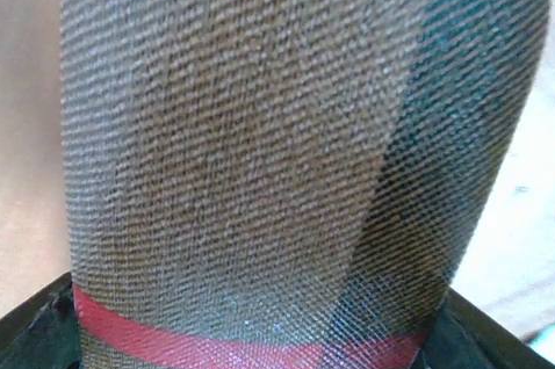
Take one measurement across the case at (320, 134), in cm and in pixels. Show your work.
True size ~ 6.3 cm
Opposite edges: (63, 134), (512, 134)
Size in pixels = 512 - 63 = 449 px
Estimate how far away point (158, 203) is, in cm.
6.5
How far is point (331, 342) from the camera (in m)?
0.071
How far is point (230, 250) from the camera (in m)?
0.066
